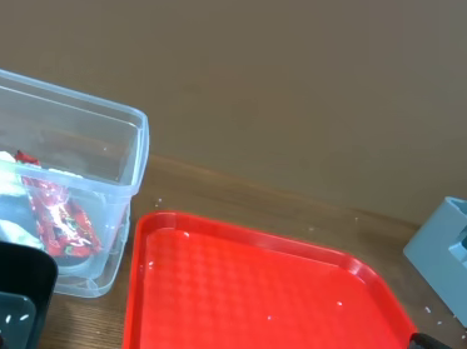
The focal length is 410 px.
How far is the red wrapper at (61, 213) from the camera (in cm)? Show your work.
Physical span: about 3.7 cm
Edge pixels: (36, 225), (80, 205)
Span in pixels = sqrt((80 - 36)^2 + (225 - 205)^2) = 48 px
Depth = focal length * physical span / span in pixels = 410 * 3.7 / 48 = 31.6 cm
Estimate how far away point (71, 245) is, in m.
0.312
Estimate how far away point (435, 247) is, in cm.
57.7
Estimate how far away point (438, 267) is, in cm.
55.9
